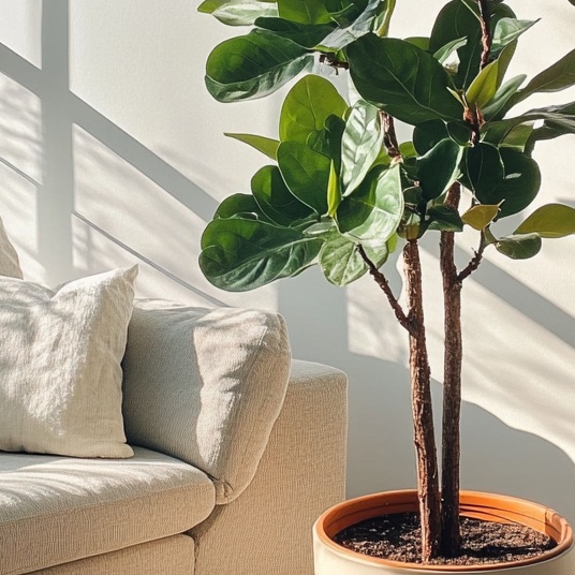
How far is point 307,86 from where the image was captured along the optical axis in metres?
2.06

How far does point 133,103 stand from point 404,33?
3.04 ft

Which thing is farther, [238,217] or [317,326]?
[317,326]

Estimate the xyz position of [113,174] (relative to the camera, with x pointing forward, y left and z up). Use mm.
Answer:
(3746, 508, 331)

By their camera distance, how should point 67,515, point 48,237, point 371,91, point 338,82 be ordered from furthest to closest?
point 48,237, point 338,82, point 67,515, point 371,91

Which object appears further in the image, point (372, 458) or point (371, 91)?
point (372, 458)

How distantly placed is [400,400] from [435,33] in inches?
49.5

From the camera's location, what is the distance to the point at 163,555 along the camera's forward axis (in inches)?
96.5

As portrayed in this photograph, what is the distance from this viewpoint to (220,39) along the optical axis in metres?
3.41

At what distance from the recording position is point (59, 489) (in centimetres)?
230

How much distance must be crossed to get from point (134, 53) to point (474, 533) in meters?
1.95

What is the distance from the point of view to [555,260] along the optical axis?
290 centimetres

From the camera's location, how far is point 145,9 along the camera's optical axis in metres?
3.62

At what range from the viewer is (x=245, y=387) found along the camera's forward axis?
247cm

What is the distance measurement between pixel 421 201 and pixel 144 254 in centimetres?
185

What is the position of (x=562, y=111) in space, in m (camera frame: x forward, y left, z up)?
(2.08, -0.45, 0.29)

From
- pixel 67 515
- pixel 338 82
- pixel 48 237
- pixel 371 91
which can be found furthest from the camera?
pixel 48 237

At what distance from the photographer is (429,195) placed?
1928mm

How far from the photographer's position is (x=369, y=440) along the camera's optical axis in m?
3.26

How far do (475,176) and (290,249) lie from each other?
306mm

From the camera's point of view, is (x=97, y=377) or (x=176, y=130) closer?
(x=97, y=377)

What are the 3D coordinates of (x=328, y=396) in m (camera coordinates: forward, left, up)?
(2.69, -0.09, -0.23)

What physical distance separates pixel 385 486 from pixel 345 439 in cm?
51
